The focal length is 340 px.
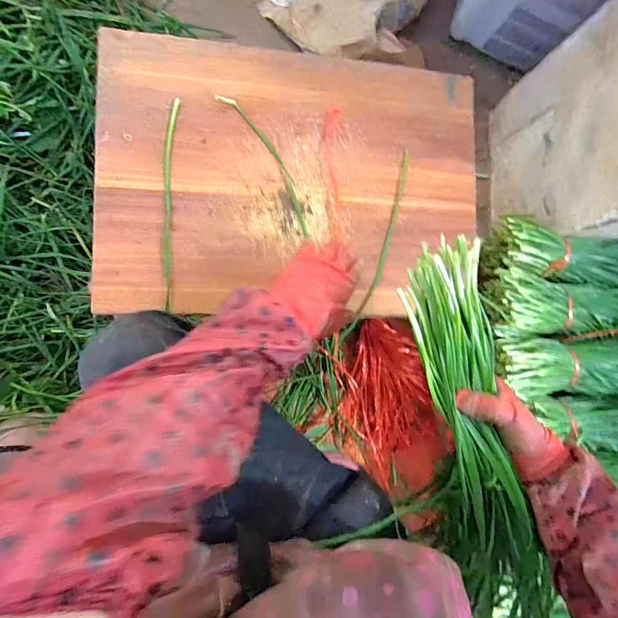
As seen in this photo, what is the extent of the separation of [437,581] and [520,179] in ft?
2.642

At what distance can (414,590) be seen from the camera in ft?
0.685

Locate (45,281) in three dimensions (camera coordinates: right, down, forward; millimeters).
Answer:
(-496, -52, 632)

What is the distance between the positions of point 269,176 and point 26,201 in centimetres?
48.1

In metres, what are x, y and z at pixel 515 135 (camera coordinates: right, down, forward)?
(0.474, -0.399, 0.774)

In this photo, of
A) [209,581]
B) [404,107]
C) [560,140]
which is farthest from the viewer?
[560,140]

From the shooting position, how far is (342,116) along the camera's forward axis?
500 mm

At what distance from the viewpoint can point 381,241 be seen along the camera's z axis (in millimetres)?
502

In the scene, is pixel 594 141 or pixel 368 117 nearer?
pixel 368 117

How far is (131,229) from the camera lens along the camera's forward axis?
446 mm

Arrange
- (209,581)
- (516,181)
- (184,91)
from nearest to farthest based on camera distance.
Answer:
(209,581) → (184,91) → (516,181)

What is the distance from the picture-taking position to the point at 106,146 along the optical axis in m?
0.446

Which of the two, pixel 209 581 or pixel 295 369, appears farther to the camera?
pixel 295 369

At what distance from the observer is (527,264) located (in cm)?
60.8

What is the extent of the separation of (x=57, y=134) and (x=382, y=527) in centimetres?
84.5

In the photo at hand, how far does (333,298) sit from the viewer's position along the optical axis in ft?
1.219

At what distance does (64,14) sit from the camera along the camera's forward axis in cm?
60.6

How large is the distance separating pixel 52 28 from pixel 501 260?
35.92 inches

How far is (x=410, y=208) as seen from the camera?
51.2 cm

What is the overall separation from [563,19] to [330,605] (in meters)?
1.102

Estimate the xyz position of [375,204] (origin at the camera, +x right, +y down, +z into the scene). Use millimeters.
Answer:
(100, -157, 506)

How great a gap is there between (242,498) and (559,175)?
775 millimetres

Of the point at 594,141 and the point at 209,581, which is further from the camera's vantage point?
the point at 594,141
